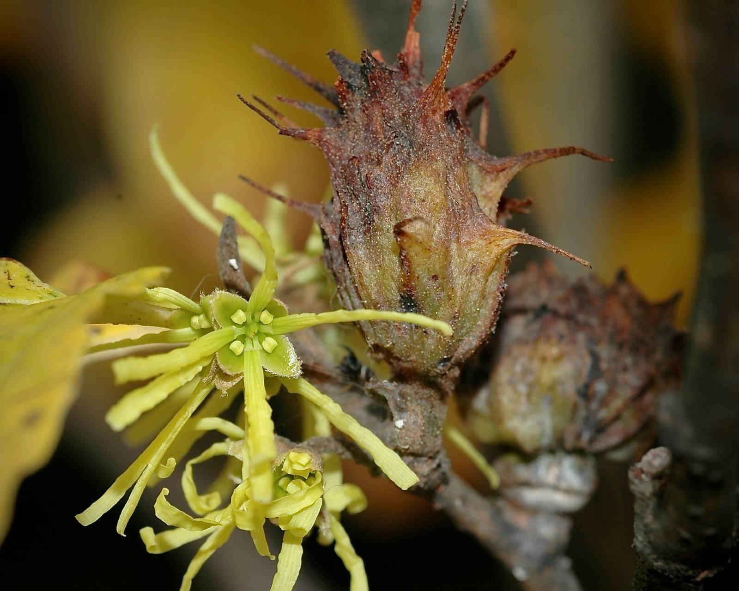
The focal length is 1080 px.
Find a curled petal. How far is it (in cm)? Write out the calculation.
Position in the image: (143, 465)
Opposite edges: (88, 524), (211, 382)
Size in pixels = √((211 − 88)² + (524 − 382)²) = 188 px
Actual size ≈ 1.0 cm
Depth = focal length × actual size / size in pixels = 1080 × 1.0 / 188 = 5.7 cm
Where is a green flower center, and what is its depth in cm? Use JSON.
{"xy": [253, 332], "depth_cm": 6.1}
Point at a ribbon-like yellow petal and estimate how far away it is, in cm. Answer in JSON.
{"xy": [354, 317], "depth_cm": 5.6}
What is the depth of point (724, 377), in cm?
4.9
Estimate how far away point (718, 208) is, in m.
0.047
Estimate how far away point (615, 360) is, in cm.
7.5
